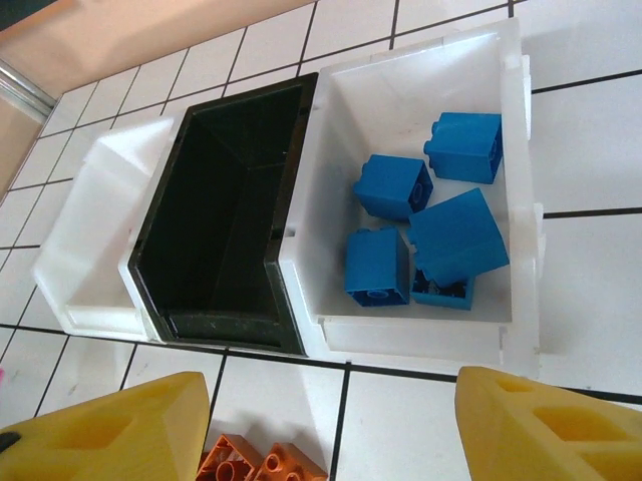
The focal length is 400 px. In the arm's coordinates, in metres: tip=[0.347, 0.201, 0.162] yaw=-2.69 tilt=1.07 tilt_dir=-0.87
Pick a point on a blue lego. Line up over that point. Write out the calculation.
Blue lego: pixel (464, 149)
Going straight down, the gripper lands at: (450, 442)
Offset right in the image ≈ 0.045 m
Offset up in the image ≈ 0.155 m
Image right, in the arm's axes = (cos(yaw), sin(yaw)) = (cos(-2.69), sin(-2.69)) = (-0.900, -0.436)
Image up, in the arm's axes = (-sin(yaw), cos(yaw)) = (0.436, -0.900)
Move = offset right · image right + offset up · image up = 0.045 · (-0.900, -0.436) + 0.155 · (0.436, -0.900) = (0.027, -0.159) m
New position = tip + move = (0.347, 0.201) + (0.027, -0.159) = (0.374, 0.042) m
Length of the move = √(0.027² + (-0.159)²) = 0.161 m
Already lined up (within 0.02 m)? 0.161 ≥ 0.02, so no
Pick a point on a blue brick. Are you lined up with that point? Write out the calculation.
Blue brick: pixel (377, 260)
Going straight down, the gripper lands at: (450, 442)
Offset right in the image ≈ -0.017 m
Offset up in the image ≈ 0.094 m
Image right, in the arm's axes = (cos(yaw), sin(yaw)) = (cos(-2.69), sin(-2.69)) = (-0.900, -0.436)
Image up, in the arm's axes = (-sin(yaw), cos(yaw)) = (0.436, -0.900)
Move = offset right · image right + offset up · image up = -0.017 · (-0.900, -0.436) + 0.094 · (0.436, -0.900) = (0.056, -0.077) m
New position = tip + move = (0.347, 0.201) + (0.056, -0.077) = (0.403, 0.124) m
Length of the move = √(0.056² + (-0.077)²) = 0.095 m
Lined up (within 0.02 m)? 0.095 ≥ 0.02, so no
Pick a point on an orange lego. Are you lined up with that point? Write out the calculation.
Orange lego: pixel (286, 463)
Going straight down, the gripper lands at: (450, 442)
Offset right in the image ≈ -0.088 m
Offset up in the image ≈ -0.007 m
Image right, in the arm's axes = (cos(yaw), sin(yaw)) = (cos(-2.69), sin(-2.69)) = (-0.900, -0.436)
Image up, in the arm's axes = (-sin(yaw), cos(yaw)) = (0.436, -0.900)
Move = offset right · image right + offset up · image up = -0.088 · (-0.900, -0.436) + (-0.007) · (0.436, -0.900) = (0.076, 0.045) m
New position = tip + move = (0.347, 0.201) + (0.076, 0.045) = (0.423, 0.246) m
Length of the move = √(0.076² + 0.045²) = 0.088 m
Lined up (within 0.02 m)? 0.088 ≥ 0.02, so no
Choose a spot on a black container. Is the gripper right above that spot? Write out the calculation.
Black container: pixel (204, 263)
Going straight down, the gripper lands at: (450, 442)
Offset right in the image ≈ -0.161 m
Offset up in the image ≈ 0.135 m
Image right, in the arm's axes = (cos(yaw), sin(yaw)) = (cos(-2.69), sin(-2.69)) = (-0.900, -0.436)
Image up, in the arm's axes = (-sin(yaw), cos(yaw)) = (0.436, -0.900)
Move = offset right · image right + offset up · image up = -0.161 · (-0.900, -0.436) + 0.135 · (0.436, -0.900) = (0.204, -0.051) m
New position = tip + move = (0.347, 0.201) + (0.204, -0.051) = (0.551, 0.150) m
Length of the move = √(0.204² + (-0.051)²) = 0.210 m
Lined up (within 0.02 m)? 0.210 ≥ 0.02, so no
